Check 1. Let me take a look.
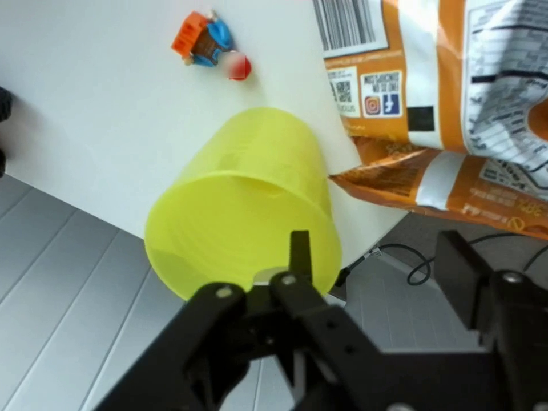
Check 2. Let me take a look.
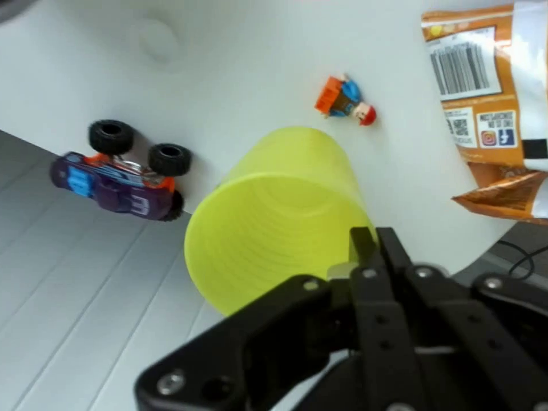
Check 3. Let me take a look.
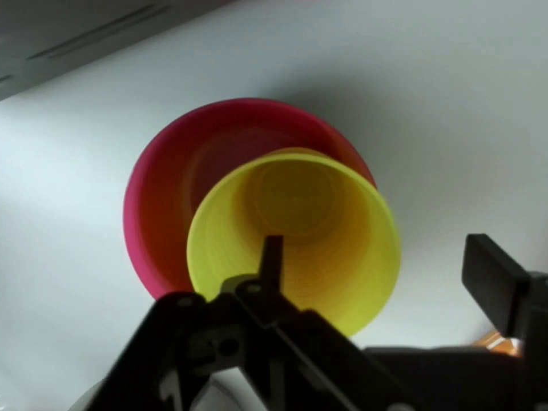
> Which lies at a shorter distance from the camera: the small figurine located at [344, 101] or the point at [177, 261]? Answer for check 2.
Between the small figurine located at [344, 101] and the point at [177, 261], the one closer to the camera is the small figurine located at [344, 101].
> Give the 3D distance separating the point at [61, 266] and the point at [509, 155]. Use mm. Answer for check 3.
The actual distance between the point at [61, 266] and the point at [509, 155] is close to 275 millimeters.
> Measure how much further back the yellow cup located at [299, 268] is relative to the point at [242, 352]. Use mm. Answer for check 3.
The depth of the yellow cup located at [299, 268] exceeds that of the point at [242, 352] by 102 millimeters.
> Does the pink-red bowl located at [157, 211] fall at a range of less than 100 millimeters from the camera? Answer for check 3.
no
